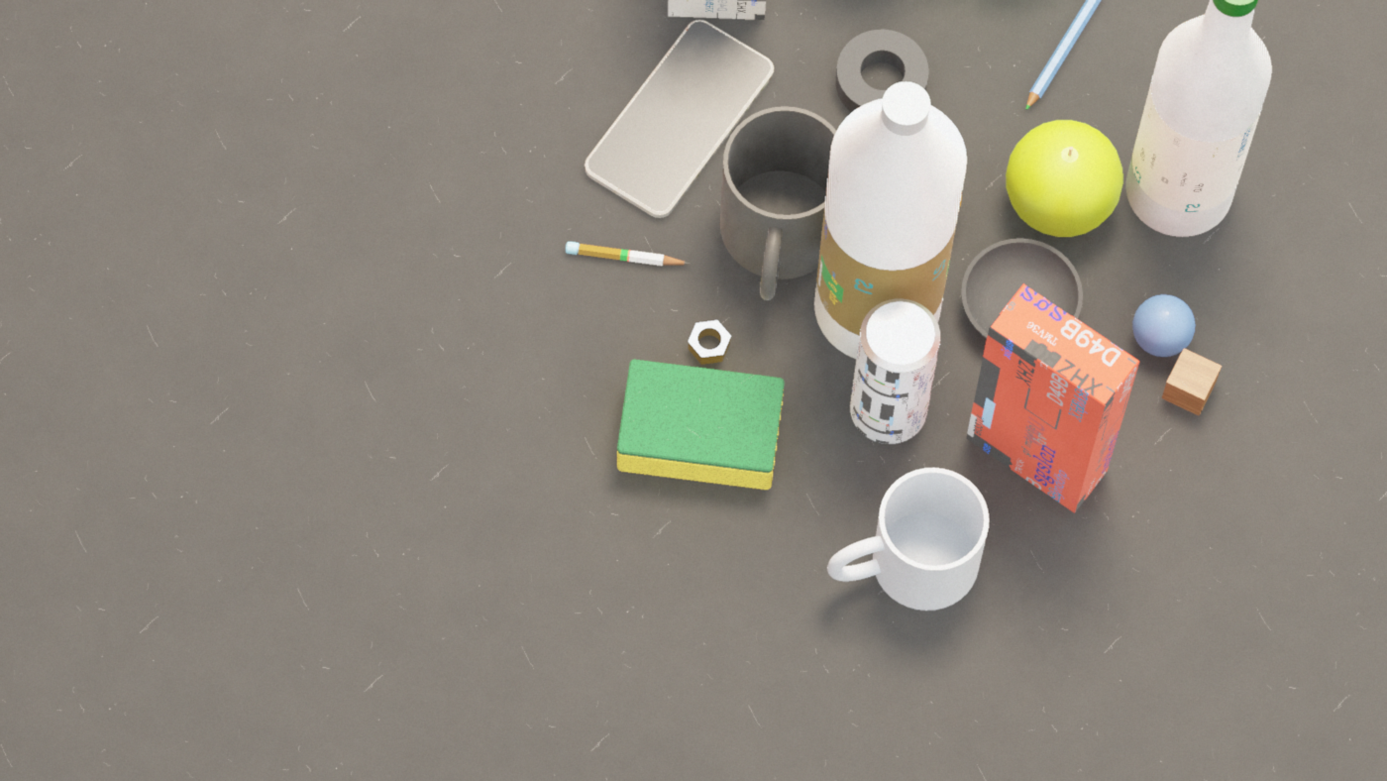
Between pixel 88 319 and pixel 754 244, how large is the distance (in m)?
0.47

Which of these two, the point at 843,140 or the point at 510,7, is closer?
the point at 843,140

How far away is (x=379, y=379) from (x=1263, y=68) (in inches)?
25.18

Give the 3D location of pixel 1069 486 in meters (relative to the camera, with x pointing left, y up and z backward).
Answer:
(-0.254, -0.065, -2.805)

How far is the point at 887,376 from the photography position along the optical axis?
9.002 ft

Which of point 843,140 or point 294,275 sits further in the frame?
point 294,275

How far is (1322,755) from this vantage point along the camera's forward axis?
9.097 feet

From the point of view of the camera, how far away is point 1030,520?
283.4 centimetres

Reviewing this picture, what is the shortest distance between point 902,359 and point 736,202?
177mm

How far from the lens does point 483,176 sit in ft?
9.61

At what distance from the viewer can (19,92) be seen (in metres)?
2.95

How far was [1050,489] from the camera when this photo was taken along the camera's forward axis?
2.83m

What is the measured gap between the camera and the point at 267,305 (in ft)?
9.47

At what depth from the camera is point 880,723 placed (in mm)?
2776

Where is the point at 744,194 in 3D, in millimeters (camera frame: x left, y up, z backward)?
(-36, 138, -2922)

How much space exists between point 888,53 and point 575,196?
0.25m
